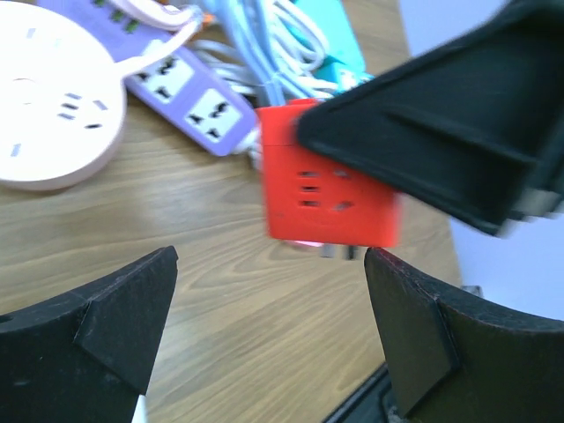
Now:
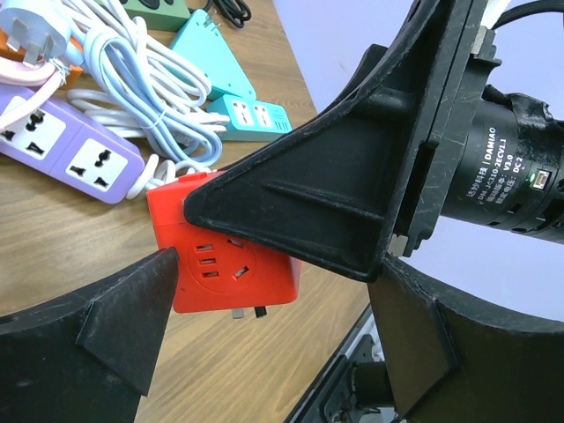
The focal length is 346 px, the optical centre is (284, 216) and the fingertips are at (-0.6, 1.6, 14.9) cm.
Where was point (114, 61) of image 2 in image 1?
[244, 13]
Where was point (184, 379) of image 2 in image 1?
[259, 337]
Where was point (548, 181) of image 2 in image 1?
out of view
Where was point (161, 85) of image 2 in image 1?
[280, 45]
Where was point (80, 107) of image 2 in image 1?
[203, 59]
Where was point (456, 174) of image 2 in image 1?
out of view
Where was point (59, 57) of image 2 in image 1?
[198, 4]
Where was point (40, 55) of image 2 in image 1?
[181, 1]
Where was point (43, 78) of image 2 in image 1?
[180, 23]
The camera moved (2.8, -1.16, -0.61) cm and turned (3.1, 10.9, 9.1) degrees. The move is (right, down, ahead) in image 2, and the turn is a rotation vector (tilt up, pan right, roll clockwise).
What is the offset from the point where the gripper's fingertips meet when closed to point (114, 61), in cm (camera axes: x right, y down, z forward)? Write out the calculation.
Same point in image 1: (244, 13)
Lens distortion: small
With the camera's turn undone = (244, 13) rotated by (-3.1, -10.9, -9.1) degrees = (146, 42)
Disparity in x = 146 − 114 = 32 px
Pixels from centre = 146 − 284 = -138 px
Depth = (focal length × move right − pixels from centre × move ahead) ÷ disparity = (346 × 2.8 − (-138) × (-0.61)) ÷ 32 = (968.8 − 84.18) ÷ 32 = 884.62 ÷ 32 = 27.6 cm
Right of the camera ≈ -13.8 cm
Down from the camera ≈ -12.6 cm
Offset = (right, down, depth) − fingertips = (-13.8, -12.6, 27.6) − (-0.6, 1.6, 14.9) = (-13.2, -14.2, 12.7) cm
Between the fingers? no
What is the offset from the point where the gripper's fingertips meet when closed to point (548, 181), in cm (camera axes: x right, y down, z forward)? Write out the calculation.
Same point in image 1: out of view, so can't triangulate
Depth by eye ≈ 14.0 cm
Right of the camera = (x − centre x) × depth ÷ focal length = (548 − 284) × 14.0 ÷ 346 = 10.7 cm
Down from the camera = (y − centre y) × depth ÷ focal length = (181 − 216) × 14.0 ÷ 346 = -1.4 cm
Offset = (right, down, depth) − fingertips = (10.7, -1.4, 14.0) − (-0.6, 1.6, 14.9) = (11.3, -3.0, -0.9) cm
Between the fingers? no
